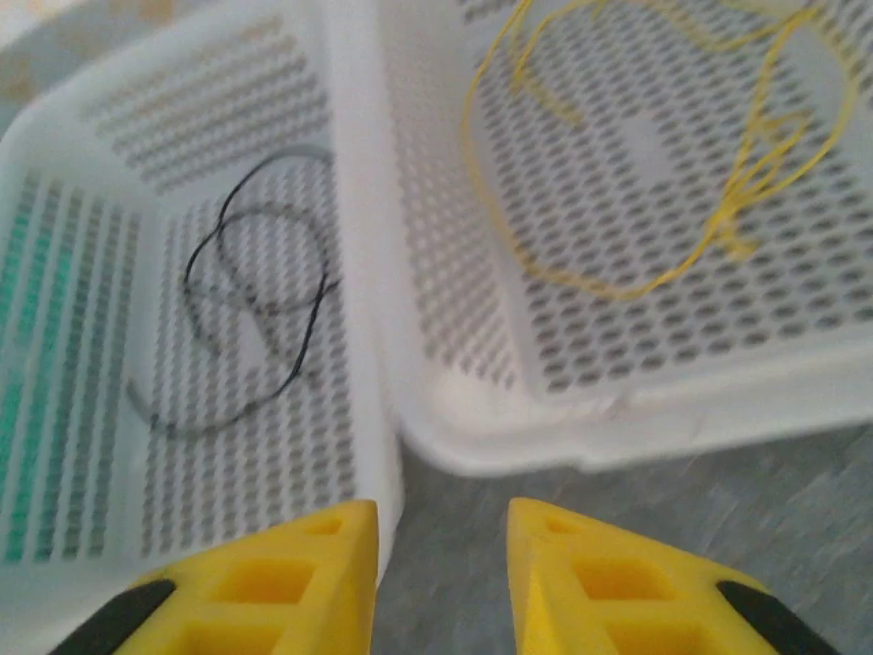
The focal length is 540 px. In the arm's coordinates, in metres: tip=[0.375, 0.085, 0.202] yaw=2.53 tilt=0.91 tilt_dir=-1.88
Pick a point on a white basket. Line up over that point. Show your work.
White basket: pixel (123, 163)
Going straight down, the gripper lands at: (584, 537)
Error right in the picture ≈ -0.302 m
Error up in the picture ≈ 0.262 m
Picture right, in the arm's axes = (cos(yaw), sin(yaw)) = (cos(2.53), sin(2.53)) = (-0.819, 0.574)
Picture up, in the arm's axes = (-sin(yaw), cos(yaw)) = (-0.574, -0.819)
Move = error right × picture right + error up × picture up = -0.302 × (-0.819, 0.574) + 0.262 × (-0.574, -0.819) = (0.097, -0.388) m
Target = tip + move = (0.375, 0.085) + (0.097, -0.388) = (0.472, -0.303) m
Length of the move = √(0.097² + (-0.388)²) = 0.400 m
Lined up before the move (within 0.02 m)? 0.400 ≥ 0.02, so no
